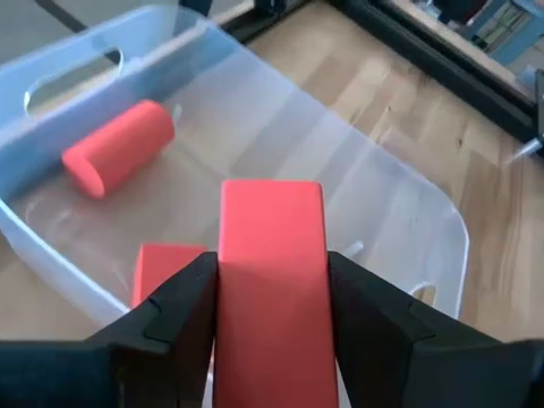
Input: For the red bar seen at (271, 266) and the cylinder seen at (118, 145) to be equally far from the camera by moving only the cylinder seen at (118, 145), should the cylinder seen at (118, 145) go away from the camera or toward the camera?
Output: Toward the camera.
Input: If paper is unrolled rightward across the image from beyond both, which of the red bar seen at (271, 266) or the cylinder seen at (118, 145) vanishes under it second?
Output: The red bar.
